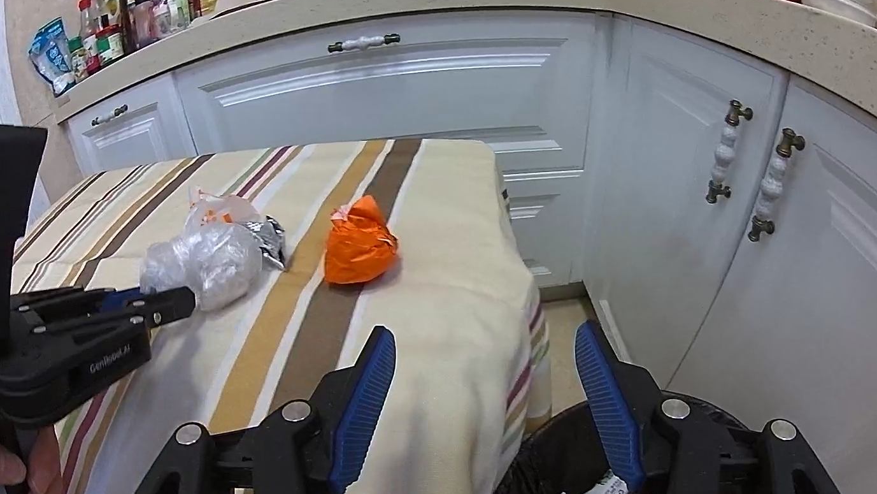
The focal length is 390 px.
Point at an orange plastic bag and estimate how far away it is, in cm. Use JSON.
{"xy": [360, 241], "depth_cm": 19.9}
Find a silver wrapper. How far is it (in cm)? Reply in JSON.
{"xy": [268, 232], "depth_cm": 23.6}
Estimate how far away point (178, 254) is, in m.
0.181
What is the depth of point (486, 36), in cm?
57.8
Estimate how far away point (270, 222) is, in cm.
24.8
